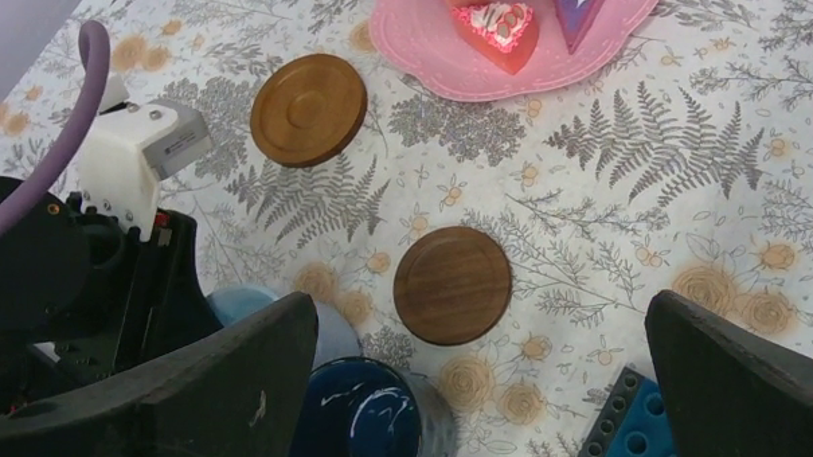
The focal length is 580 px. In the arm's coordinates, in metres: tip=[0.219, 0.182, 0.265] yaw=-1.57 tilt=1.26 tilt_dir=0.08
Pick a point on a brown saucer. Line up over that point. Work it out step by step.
Brown saucer: at (452, 273)
Going straight down, the gripper lands at: (582, 398)
Error right in the image: about -0.088 m
Error up in the image: about 0.091 m
Image right, in the arm's axes = (cos(yaw), sin(yaw)) = (cos(-1.57), sin(-1.57)) = (0.001, -1.000)
Image up, in the arm's axes = (-sin(yaw), cos(yaw)) = (1.000, 0.001)
Move = error right * image right + error up * image up = -0.088 * (0.001, -1.000) + 0.091 * (1.000, 0.001) = (0.091, 0.088) m
Target = tip + move = (0.219, 0.182) + (0.091, 0.088) = (0.310, 0.270) m
Length of the move = sqrt(0.091^2 + 0.088^2) = 0.127 m
Lined up already (within 0.02 m)? 0.127 >= 0.02, so no
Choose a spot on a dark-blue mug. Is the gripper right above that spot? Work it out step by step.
Dark-blue mug: at (376, 433)
Going straight down, the gripper lands at: (582, 398)
Error right in the image: about -0.140 m
Error up in the image: about -0.020 m
Image right, in the arm's axes = (cos(yaw), sin(yaw)) = (cos(-1.57), sin(-1.57)) = (0.001, -1.000)
Image up, in the arm's axes = (-sin(yaw), cos(yaw)) = (1.000, 0.001)
Move = error right * image right + error up * image up = -0.140 * (0.001, -1.000) + (-0.020) * (1.000, 0.001) = (-0.020, 0.140) m
Target = tip + move = (0.219, 0.182) + (-0.020, 0.140) = (0.199, 0.322) m
Length of the move = sqrt((-0.020)^2 + 0.140^2) = 0.141 m
Lined up (within 0.02 m)? 0.141 >= 0.02, so no
